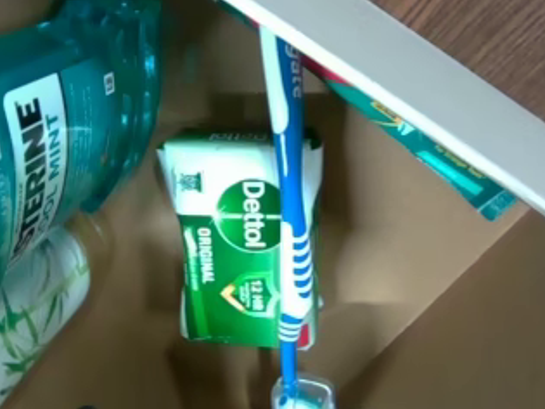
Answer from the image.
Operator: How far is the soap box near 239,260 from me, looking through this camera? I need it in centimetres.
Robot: The camera is 20.8 cm from the soap box near 239,260.
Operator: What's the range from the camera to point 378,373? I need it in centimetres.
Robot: 24.0 cm or so.
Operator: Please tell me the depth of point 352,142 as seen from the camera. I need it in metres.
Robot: Roughly 0.213 m from the viewpoint.
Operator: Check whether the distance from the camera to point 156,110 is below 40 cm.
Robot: Yes
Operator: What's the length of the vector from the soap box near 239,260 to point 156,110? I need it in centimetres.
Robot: Roughly 6.3 cm in a straight line.
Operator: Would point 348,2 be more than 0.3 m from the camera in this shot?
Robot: No
